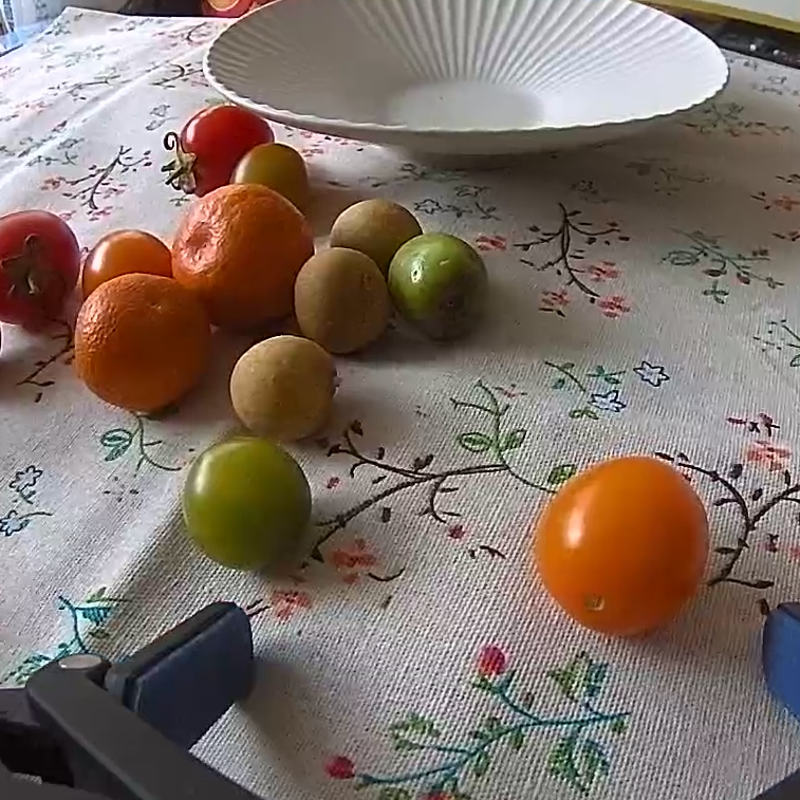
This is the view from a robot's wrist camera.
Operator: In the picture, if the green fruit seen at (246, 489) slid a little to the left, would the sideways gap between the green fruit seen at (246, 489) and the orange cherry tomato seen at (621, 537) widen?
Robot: Yes
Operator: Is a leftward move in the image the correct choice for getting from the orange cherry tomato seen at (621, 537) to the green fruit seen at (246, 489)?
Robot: Yes
